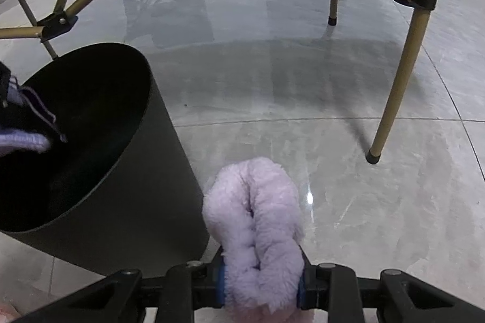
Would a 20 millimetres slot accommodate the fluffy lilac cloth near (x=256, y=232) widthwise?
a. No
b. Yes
a
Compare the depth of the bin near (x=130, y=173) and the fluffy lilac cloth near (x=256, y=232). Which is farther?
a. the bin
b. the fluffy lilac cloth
a
